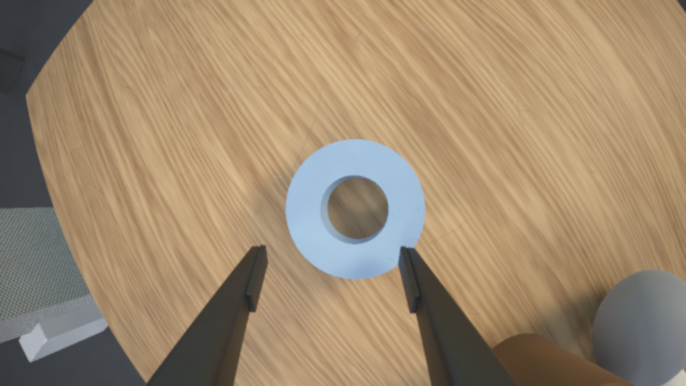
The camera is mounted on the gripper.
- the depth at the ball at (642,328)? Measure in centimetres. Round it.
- Close to 10 cm.
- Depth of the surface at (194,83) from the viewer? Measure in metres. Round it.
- I'd estimate 0.18 m.
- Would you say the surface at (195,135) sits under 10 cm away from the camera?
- No
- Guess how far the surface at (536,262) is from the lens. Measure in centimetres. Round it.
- About 16 cm from the camera.
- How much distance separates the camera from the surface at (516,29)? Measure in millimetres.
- Roughly 157 mm.
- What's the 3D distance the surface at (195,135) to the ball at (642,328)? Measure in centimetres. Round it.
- Close to 26 cm.
